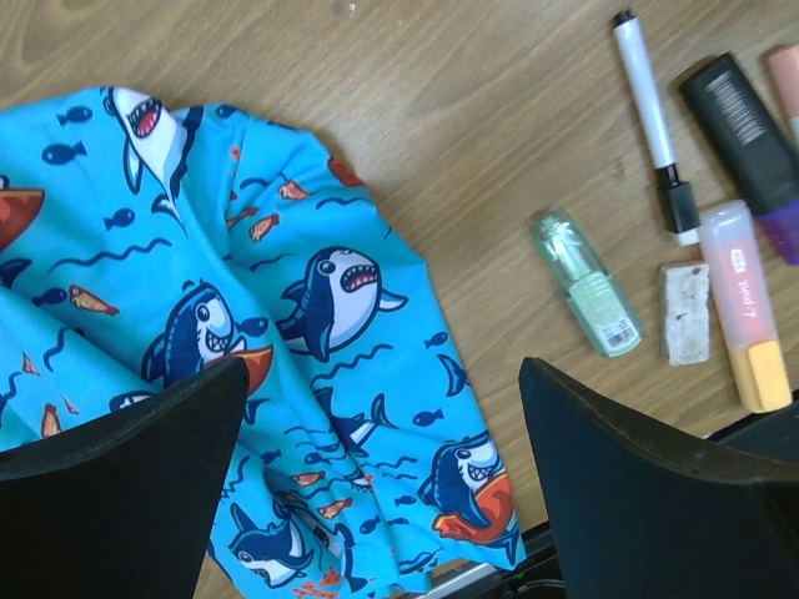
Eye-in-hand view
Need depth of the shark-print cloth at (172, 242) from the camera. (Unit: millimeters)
232 mm

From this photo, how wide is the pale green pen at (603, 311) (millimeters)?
23 mm

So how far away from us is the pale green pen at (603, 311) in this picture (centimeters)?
25.0 cm

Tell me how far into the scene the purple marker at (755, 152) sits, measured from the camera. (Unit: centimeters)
21.9 cm

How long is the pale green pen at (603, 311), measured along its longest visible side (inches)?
3.4 in

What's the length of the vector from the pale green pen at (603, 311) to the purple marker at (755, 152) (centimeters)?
9.7 cm

